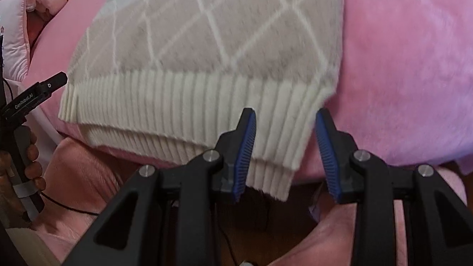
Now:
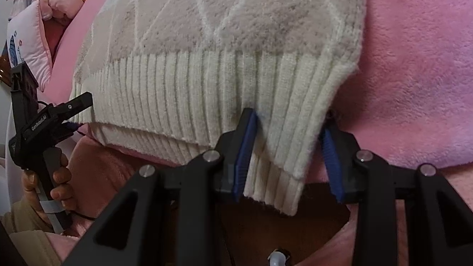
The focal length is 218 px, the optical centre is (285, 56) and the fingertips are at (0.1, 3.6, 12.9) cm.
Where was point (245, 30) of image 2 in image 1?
[256, 62]
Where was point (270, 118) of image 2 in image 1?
[270, 127]
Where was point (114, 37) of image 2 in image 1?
[125, 48]
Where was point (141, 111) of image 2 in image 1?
[153, 117]
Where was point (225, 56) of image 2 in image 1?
[239, 79]
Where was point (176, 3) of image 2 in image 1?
[193, 30]
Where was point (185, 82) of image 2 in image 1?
[202, 95]
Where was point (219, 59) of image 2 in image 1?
[234, 80]
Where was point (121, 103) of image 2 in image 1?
[130, 108]
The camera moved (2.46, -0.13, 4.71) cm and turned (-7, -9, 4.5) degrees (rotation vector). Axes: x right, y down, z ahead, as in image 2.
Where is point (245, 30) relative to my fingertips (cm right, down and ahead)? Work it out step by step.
Match in image 1: (256, 62)
Lens distortion: small
Without the rotation = (256, 62) rotated by (7, 9, -4.5) degrees = (290, 36)
Parallax in x = 290 − 245 = 45 px
Pixels from centre = 290 − 285 = 5 px
Depth = (focal length × move right − pixels from centre × move ahead) / parallax = (218 × 2.46 − 5 × 4.71) / 45 = (536.28 − 23.55) / 45 = 512.73 / 45 = 11.4 cm
Right of the camera = (x − centre x) × depth / focal length = (245 − 285) × 11.4 / 218 = -2.1 cm
Down from the camera = (y − centre y) × depth / focal length = (30 − 56) × 11.4 / 218 = -1.4 cm
From the fingertips = (right, down, depth) − fingertips = (-2.1, -1.4, 11.4) − (0.1, 3.6, 12.9) = (-2.2, -5.0, -1.5) cm
Would closing now pinch that exact spot? no
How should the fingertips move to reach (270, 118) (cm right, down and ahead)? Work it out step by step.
Match in image 1: (270, 127)
Lens distortion: small
Without the rotation = (270, 127) rotated by (7, 9, -4.5) degrees = (309, 98)
Parallax in x = 309 − 270 = 39 px
Pixels from centre = 309 − 285 = 24 px
Depth = (focal length × move right − pixels from centre × move ahead) / parallax = (218 × 2.46 − 24 × 4.71) / 39 = (536.28 − 113.04) / 39 = 423.24 / 39 = 10.9 cm
Right of the camera = (x − centre x) × depth / focal length = (270 − 285) × 10.9 / 218 = -0.8 cm
Down from the camera = (y − centre y) × depth / focal length = (118 − 56) × 10.9 / 218 = 3.1 cm
From the fingertips = (right, down, depth) − fingertips = (-0.8, 3.1, 10.9) − (0.1, 3.6, 12.9) = (-0.9, -0.5, -2.0) cm
Would closing now pinch that exact spot? yes
